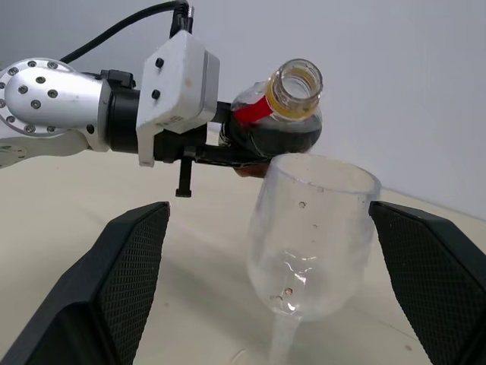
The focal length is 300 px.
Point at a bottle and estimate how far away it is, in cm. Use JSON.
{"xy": [276, 121], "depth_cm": 19.1}
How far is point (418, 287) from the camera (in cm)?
7.6
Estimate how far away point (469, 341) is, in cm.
6.0
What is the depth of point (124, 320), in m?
0.066
